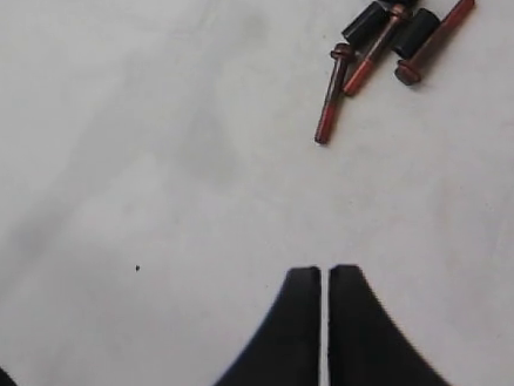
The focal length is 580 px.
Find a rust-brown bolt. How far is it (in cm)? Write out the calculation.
Pixel: (399, 13)
Edge pixels: (350, 95), (404, 6)
Size in pixels = √((404 − 350)² + (95 − 6)²) = 104 px
Actual size ≈ 7.3 cm
Distance from the camera = focal length × actual size ÷ size in pixels = 580 × 7.3 ÷ 104 = 40.7 cm
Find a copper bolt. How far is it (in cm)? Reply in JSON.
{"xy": [410, 69], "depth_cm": 38.2}
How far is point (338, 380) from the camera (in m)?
0.090
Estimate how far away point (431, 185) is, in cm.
35.9
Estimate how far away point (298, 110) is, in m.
0.419
